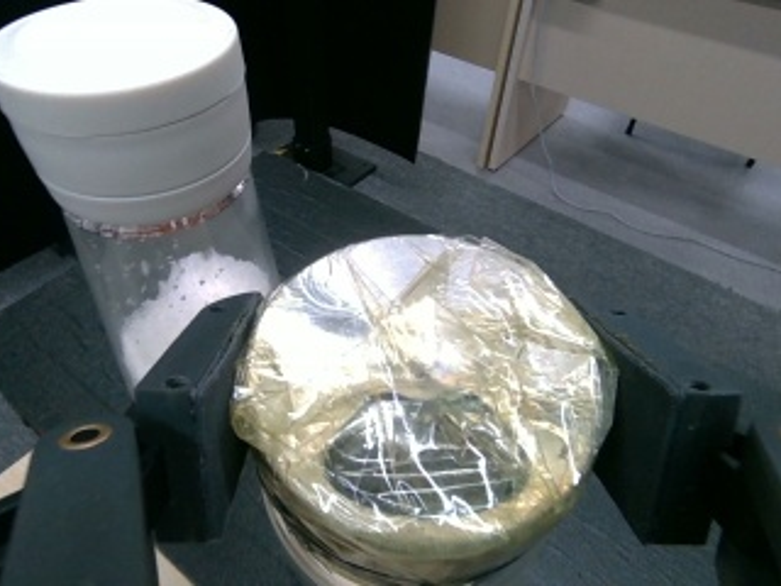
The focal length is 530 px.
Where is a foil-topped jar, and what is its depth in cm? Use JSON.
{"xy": [423, 404], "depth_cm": 7.4}
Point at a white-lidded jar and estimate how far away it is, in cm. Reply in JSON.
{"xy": [113, 74], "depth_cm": 11.3}
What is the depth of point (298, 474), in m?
0.072
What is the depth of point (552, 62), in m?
1.494
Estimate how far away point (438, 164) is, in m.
1.810
